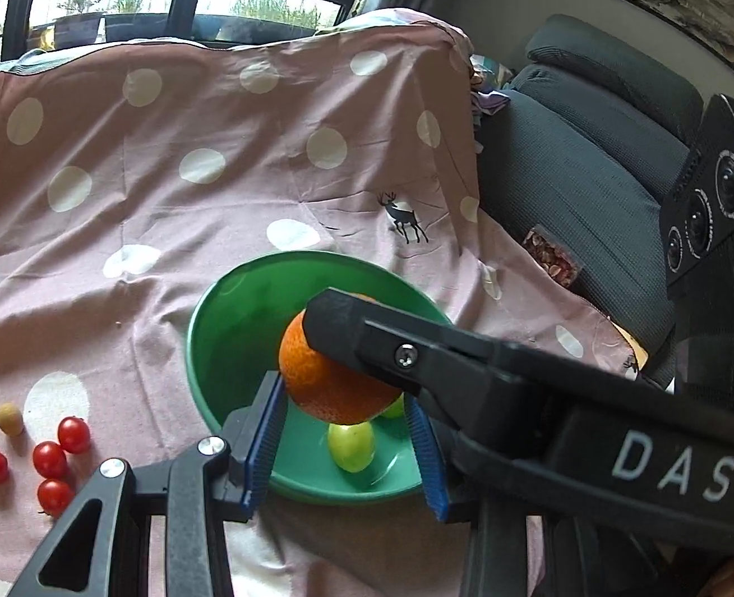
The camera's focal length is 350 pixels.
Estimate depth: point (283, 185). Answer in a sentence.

The camera is separated from point (283, 185) by 48.6 centimetres.

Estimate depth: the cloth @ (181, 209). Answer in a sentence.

The camera is separated from the cloth @ (181, 209) by 38.6 centimetres.

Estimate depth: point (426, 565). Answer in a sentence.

The camera is separated from point (426, 565) by 19.5 centimetres.

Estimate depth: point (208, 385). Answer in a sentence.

The camera is separated from point (208, 385) by 22.4 centimetres.

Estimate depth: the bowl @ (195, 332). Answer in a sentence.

The camera is separated from the bowl @ (195, 332) by 19.5 centimetres.

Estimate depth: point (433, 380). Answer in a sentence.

The camera is separated from point (433, 380) by 6.4 centimetres.

